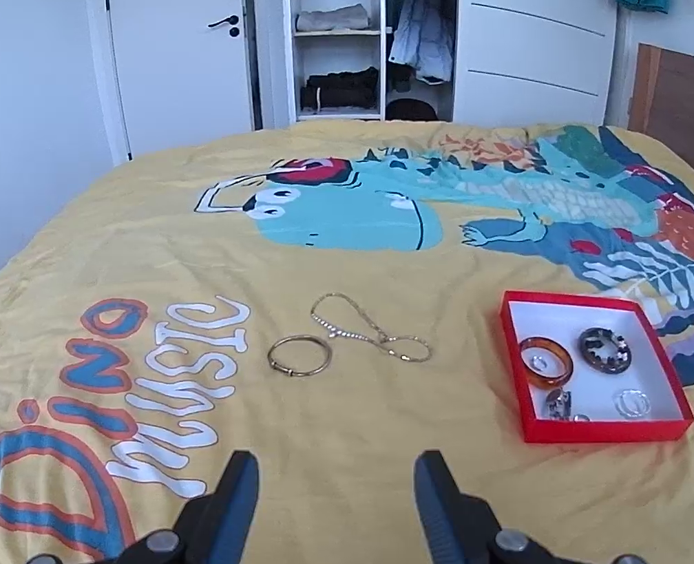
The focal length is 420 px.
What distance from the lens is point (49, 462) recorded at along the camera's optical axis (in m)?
0.31

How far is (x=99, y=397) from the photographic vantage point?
388mm

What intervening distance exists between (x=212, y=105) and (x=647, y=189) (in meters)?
1.97

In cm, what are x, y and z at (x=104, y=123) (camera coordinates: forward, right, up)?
(209.3, -140.8, 100.0)

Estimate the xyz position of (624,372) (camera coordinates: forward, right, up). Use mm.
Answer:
(428, 342, -96)

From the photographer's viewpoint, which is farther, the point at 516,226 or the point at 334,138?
the point at 334,138

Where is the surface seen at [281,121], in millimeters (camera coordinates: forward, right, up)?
(1796, -284, 730)

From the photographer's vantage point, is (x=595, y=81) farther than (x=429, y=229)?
Yes

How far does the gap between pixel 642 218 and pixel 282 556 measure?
0.96 meters

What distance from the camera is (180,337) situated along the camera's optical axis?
47.6 cm

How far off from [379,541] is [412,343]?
23.8 cm

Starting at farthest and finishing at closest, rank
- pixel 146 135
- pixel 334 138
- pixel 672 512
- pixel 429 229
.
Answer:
pixel 146 135 > pixel 334 138 > pixel 429 229 > pixel 672 512

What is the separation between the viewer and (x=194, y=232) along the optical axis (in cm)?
71.3

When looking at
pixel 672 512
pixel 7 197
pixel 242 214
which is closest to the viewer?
pixel 672 512

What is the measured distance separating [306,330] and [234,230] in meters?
0.30

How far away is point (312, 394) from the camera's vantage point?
41.5 cm

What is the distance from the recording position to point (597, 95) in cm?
154.3

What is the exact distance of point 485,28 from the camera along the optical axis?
1423 millimetres

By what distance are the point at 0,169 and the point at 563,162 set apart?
6.787 feet

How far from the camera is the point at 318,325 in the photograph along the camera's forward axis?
1.658 ft

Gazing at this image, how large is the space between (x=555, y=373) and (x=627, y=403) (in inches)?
3.83

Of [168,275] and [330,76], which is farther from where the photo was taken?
[330,76]

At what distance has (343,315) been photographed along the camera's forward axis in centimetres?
51.9
